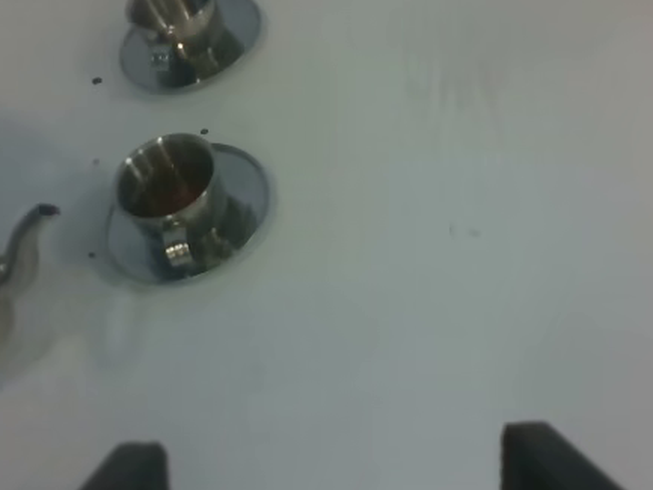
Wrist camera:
So how far is the point at [36, 349] from the cups @ [174, 187]? Approximately 111 mm.
How far is the point at [159, 12] from me, looking through this camera? Maybe 555 mm.
Say the depth of the point at [258, 166]. I'd say 515 mm.
What's the distance from my viewpoint to the cups @ [174, 187]? Maybe 472 mm.
